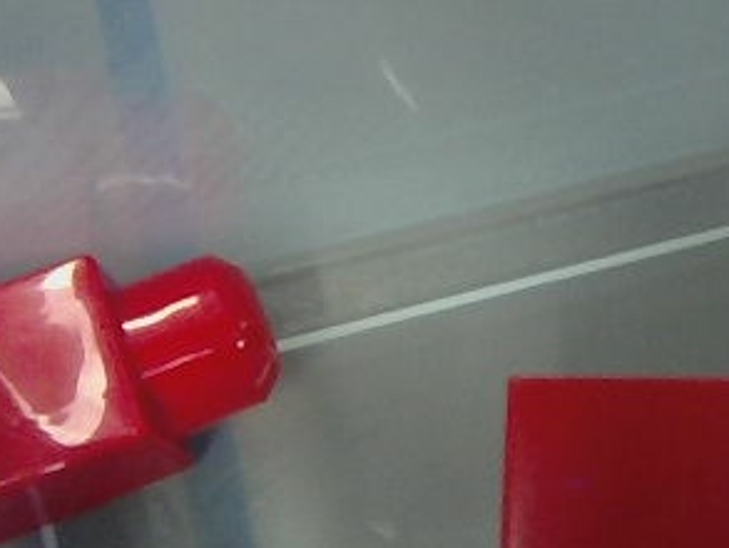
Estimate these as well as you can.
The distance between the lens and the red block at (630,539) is 134 millimetres.
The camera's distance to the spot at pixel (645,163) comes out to 219 millimetres.
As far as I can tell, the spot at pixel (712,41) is 222 millimetres from the camera.
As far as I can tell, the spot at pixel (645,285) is 213 millimetres from the camera.
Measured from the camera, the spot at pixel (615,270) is 214 millimetres away.
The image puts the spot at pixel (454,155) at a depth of 222 millimetres.
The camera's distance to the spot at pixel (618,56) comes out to 223 millimetres.
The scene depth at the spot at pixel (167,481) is 212 millimetres.
